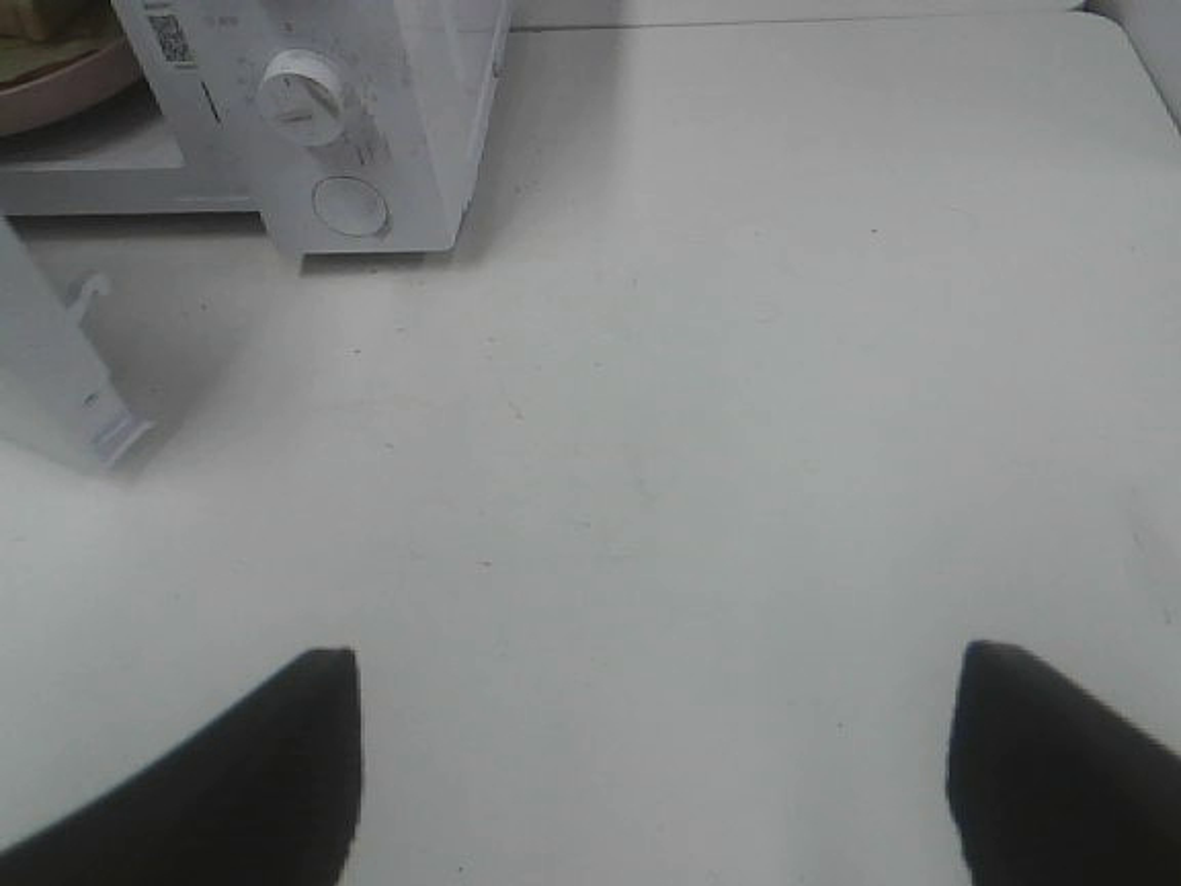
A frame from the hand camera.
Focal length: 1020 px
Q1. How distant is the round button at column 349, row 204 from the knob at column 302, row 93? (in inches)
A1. ~2.8 inches

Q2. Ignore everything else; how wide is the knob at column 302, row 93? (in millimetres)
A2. ~37 millimetres

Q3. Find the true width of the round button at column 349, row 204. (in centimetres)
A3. ~3.5 centimetres

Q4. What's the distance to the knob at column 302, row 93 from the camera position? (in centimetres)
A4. ~43.5 centimetres

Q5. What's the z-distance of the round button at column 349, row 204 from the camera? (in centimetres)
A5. ~49.9 centimetres

